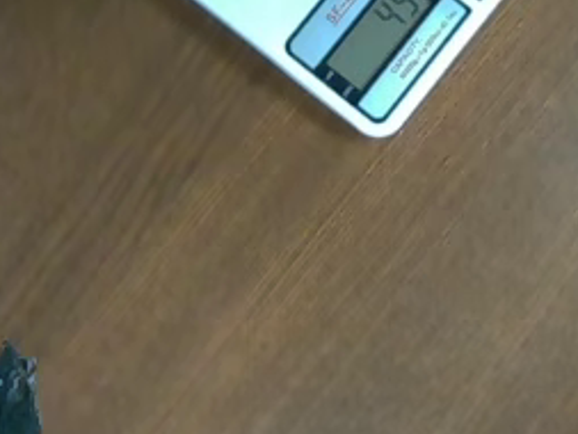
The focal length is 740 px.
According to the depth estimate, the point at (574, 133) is 0.33 m from the camera.
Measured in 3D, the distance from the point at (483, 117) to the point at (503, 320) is 0.09 m.
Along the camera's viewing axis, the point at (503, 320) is 0.33 m out.
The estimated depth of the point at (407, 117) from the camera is 0.34 m.
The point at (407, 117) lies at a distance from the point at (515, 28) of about 0.07 m.
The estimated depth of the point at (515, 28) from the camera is 0.33 m.
